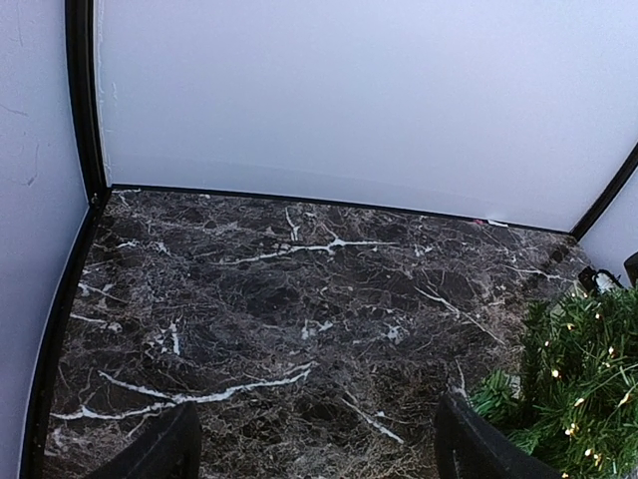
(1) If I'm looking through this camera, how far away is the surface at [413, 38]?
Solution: The camera is 41.4 centimetres from the surface at [413, 38].
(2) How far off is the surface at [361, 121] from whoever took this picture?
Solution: Depth: 50.2 centimetres.
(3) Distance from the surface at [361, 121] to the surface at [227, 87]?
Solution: Roughly 20.7 centimetres.
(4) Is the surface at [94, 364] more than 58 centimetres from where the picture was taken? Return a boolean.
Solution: false
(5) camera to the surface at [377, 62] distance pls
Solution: 43.7 centimetres.
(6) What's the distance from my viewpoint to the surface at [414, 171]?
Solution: Estimated at 58.6 centimetres.
